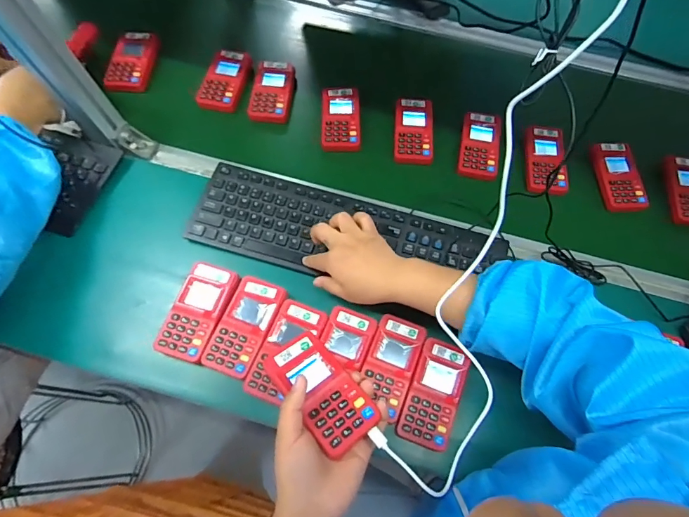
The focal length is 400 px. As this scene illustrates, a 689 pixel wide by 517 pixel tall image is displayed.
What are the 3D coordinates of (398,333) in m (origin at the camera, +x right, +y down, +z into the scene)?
(0.069, 0.093, 0.490)

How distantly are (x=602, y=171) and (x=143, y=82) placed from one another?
2.500ft

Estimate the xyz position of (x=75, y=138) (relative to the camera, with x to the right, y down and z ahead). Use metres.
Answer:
(-0.397, -0.179, 0.646)

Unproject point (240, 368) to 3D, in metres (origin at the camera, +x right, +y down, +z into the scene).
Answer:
(-0.121, 0.131, 0.493)

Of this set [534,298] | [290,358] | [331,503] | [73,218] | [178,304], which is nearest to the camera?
[331,503]

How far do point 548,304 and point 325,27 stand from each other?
0.721m

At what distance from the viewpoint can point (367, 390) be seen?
39.5cm

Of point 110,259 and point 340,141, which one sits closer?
point 110,259

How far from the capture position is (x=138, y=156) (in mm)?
642

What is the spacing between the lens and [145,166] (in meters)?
0.636

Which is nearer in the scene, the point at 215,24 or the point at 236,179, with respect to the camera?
the point at 236,179

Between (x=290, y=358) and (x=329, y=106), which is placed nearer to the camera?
(x=290, y=358)

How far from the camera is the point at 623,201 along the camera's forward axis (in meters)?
0.556

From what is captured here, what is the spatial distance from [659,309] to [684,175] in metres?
0.242

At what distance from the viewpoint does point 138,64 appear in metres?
0.717

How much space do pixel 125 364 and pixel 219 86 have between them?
17.75 inches

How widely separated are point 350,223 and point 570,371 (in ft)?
0.937

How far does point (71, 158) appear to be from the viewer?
2.066ft

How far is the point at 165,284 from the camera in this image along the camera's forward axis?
552mm

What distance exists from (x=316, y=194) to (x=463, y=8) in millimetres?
497

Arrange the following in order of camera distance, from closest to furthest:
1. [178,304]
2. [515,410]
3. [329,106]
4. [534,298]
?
[534,298], [515,410], [178,304], [329,106]

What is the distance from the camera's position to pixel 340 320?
0.502 m

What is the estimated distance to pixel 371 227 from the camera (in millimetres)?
488
